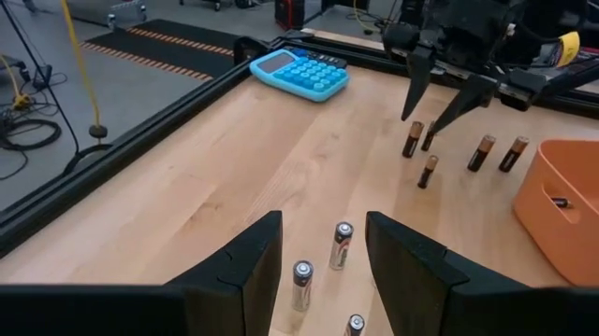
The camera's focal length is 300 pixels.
the standing battery @ x=341, y=245 approach depth from the jaw tips (cm):
11.6
left/right shift for the standing battery @ x=341, y=245 (cm; count right as positive):
2.1
vertical end effector jog to the standing battery @ x=341, y=245 in wrist frame (cm; positive means down):
8.7
